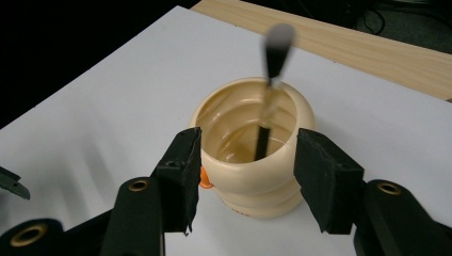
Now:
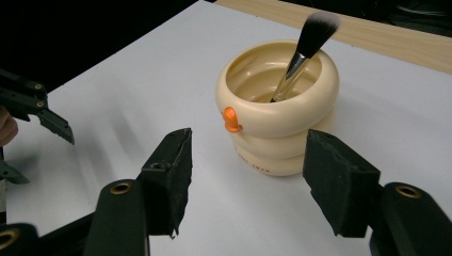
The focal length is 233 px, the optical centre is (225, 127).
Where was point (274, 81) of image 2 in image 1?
[251, 116]
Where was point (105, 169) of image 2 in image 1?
[79, 206]
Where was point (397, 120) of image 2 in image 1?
[381, 150]
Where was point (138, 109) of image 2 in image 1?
[112, 136]
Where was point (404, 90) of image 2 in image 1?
[388, 114]
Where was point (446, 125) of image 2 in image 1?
[430, 156]
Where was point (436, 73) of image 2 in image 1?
[419, 94]
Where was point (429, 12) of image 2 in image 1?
[412, 1]
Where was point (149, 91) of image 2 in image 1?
[124, 115]
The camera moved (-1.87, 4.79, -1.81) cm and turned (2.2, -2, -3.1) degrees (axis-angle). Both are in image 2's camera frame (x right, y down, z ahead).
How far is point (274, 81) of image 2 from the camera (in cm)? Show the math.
Match in image 1: (251, 116)
Lens distortion: small
With the camera's turn undone = (251, 116) rotated by (-2.2, 2, 3.1) degrees = (260, 127)
Parallax in y = 127 - 81 = 46 px
Pixels from centre = 127 - 127 = 0 px
Depth = (focal length · move down - pixels from centre · move ahead) / parallax = (233 · 4.79 - 0 · (-1.81)) / 46 = (1116.07 - 0) / 46 = 1116.07 / 46 = 24.3 cm
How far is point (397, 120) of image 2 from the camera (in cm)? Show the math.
Match in image 1: (381, 150)
Lens distortion: small
With the camera's turn undone = (381, 150) rotated by (-2.2, 2, 3.1) degrees = (392, 169)
Parallax in y = 169 - 120 = 49 px
Pixels from centre = 169 - 127 = 42 px
Depth = (focal length · move down - pixels from centre · move ahead) / parallax = (233 · 4.79 - 42 · (-1.81)) / 49 = (1116.07 - (-76.02)) / 49 = 1192.09 / 49 = 24.3 cm
